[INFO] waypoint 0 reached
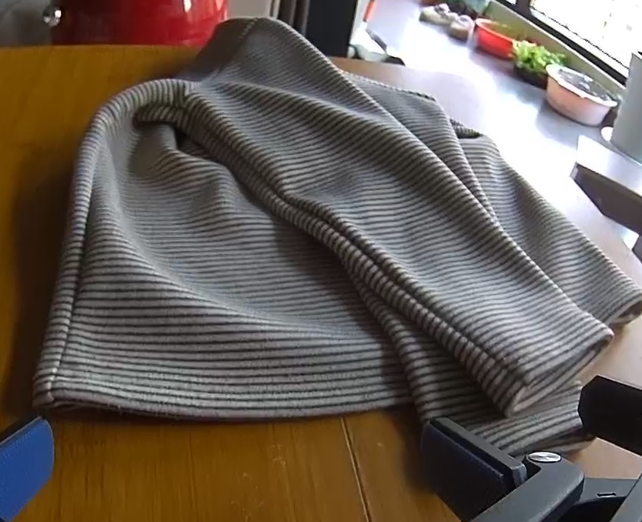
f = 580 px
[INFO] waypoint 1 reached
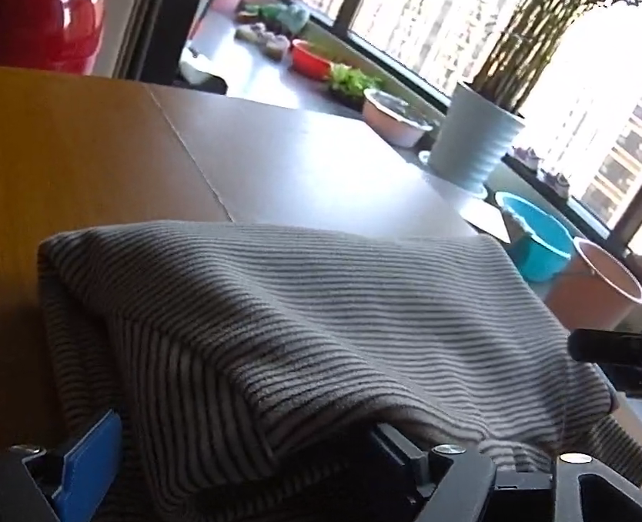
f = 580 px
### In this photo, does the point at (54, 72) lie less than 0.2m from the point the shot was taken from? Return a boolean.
False

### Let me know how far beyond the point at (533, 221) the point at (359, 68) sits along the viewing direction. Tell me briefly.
0.949m, approximately.

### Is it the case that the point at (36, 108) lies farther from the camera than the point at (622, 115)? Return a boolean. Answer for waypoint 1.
False

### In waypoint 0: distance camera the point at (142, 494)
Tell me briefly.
0.191m or so.

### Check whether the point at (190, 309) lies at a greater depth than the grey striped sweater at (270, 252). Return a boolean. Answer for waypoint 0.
False

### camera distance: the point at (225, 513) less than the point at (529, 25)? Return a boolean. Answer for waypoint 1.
True

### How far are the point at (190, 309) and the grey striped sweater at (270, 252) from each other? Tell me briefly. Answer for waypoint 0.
Just about 0.075m.

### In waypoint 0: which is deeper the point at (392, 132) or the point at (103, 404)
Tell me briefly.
The point at (392, 132) is further.

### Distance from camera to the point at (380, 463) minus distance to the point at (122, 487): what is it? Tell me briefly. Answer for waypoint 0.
The point at (380, 463) is farther by 0.033m.

